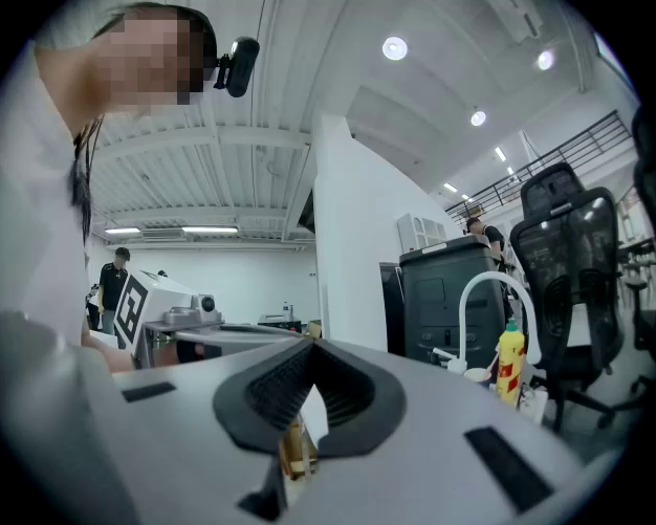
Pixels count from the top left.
I'd like to know the distance between pixel [288, 191] and pixel [240, 220].
a) 0.7 m
b) 0.4 m
c) 1.2 m
c)
I'd like to know the distance between pixel [281, 323] and pixel [373, 277].
a) 0.3 m
b) 0.2 m
c) 0.7 m
d) 1.3 m
d)
I'd like to know the distance between pixel [425, 341] and pixel [190, 264].
a) 4.8 m
b) 17.7 m
c) 9.2 m
d) 2.5 m
a)
What is the range offset of pixel [288, 191] behind pixel [373, 277]?
a) 1.7 m
b) 2.9 m
a)
When you look at this picture and think about how far things are from the camera, which would you say is nearer, pixel [190, 264] or pixel [281, 323]?
a) pixel [190, 264]
b) pixel [281, 323]
b)
